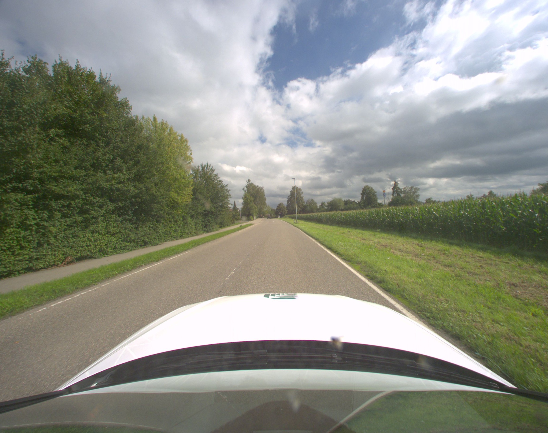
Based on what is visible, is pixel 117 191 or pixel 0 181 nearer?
pixel 0 181

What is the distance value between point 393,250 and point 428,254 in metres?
1.13

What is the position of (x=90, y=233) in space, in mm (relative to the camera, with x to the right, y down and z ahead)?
(-9461, 901, 10365)

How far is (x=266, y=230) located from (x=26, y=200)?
650 inches

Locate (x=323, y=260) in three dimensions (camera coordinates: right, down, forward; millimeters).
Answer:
(1489, 1461, 6744)

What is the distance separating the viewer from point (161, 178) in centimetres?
1813

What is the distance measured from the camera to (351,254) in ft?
24.3

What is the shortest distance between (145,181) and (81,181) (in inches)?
170

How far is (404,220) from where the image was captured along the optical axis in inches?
581

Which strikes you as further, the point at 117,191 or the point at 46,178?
the point at 117,191

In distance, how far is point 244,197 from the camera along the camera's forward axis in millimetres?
72054

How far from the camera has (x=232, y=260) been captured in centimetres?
706

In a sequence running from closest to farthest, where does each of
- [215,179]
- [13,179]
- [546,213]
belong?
[546,213], [13,179], [215,179]

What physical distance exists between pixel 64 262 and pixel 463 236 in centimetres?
1981

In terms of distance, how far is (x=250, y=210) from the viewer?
70.6m

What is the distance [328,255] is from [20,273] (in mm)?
11478

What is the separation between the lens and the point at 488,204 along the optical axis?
881cm

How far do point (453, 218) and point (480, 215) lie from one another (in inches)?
50.7

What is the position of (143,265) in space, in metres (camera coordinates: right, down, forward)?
(-4.53, 1.67, 6.93)

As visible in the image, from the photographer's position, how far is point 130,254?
11637 millimetres

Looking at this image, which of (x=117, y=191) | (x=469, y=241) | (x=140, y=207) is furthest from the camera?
(x=140, y=207)

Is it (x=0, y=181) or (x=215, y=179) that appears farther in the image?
(x=215, y=179)

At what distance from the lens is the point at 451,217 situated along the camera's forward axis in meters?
10.5
